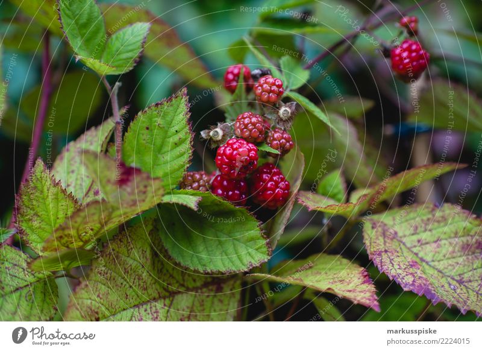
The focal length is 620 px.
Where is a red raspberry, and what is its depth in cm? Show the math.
Position in the image: (269, 187)
Edge pixels: (261, 166), (276, 208)
Size in the image = √((276 − 261)² + (208 − 166)²) = 45 px
Actual size ≈ 1.5 cm
Depth = focal length × actual size / size in the image = 620 × 1.5 / 45 = 20.7 cm
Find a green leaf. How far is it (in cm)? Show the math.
Position in the image: (149, 284)
Edge pixels: (82, 281), (238, 294)
Size in the image = √((238 − 82)² + (294 − 281)²) = 157 px
Actual size ≈ 5.4 cm
Depth = focal length × actual size / size in the image = 620 × 5.4 / 157 = 21.3 cm
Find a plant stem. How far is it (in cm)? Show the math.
Position in the image: (37, 120)
Edge pixels: (10, 243), (48, 32)
Size in the image = √((48 − 10)² + (243 − 32)²) = 214 px
Actual size ≈ 9.8 cm
Depth = focal length × actual size / size in the image = 620 × 9.8 / 214 = 28.4 cm
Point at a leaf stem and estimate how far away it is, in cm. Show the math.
Position in the image: (115, 117)
Edge pixels: (103, 75), (119, 163)
Size in the image = √((119 − 103)² + (163 − 75)²) = 89 px
Actual size ≈ 3.1 cm
Depth = focal length × actual size / size in the image = 620 × 3.1 / 89 = 21.6 cm
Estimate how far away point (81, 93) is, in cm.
30.9
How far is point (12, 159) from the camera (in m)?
0.303
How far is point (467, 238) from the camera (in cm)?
23.2
